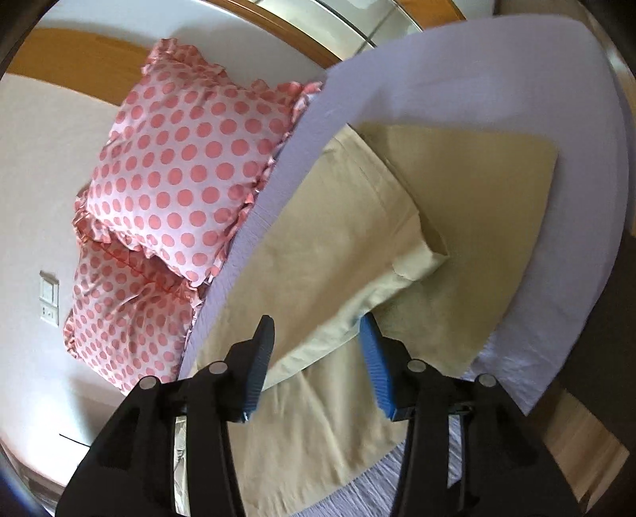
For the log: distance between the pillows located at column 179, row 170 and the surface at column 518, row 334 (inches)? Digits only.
17.2
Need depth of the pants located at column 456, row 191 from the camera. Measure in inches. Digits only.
4.6
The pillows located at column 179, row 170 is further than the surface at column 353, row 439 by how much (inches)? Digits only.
8.6
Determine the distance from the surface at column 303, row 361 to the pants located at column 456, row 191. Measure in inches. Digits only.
5.6
